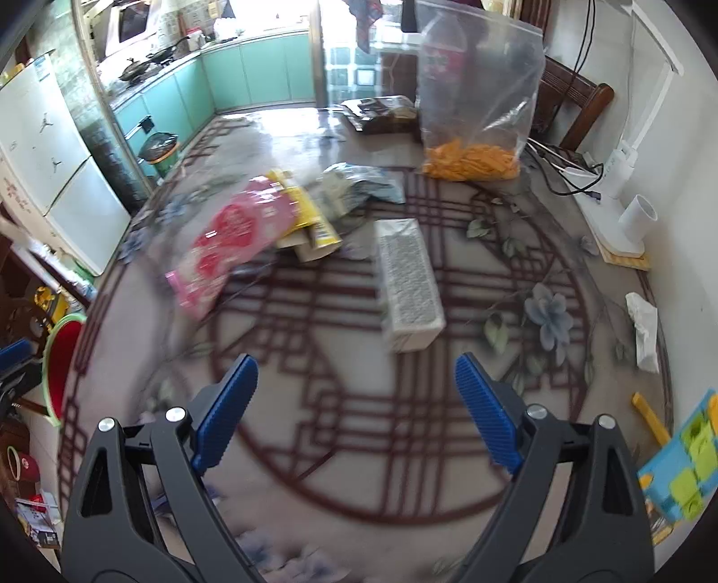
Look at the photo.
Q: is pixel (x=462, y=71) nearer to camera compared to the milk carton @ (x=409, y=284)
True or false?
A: false
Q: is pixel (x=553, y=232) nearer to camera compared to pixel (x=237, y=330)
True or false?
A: false
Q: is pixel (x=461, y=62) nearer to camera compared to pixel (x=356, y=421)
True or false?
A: false
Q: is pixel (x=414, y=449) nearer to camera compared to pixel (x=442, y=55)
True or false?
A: true
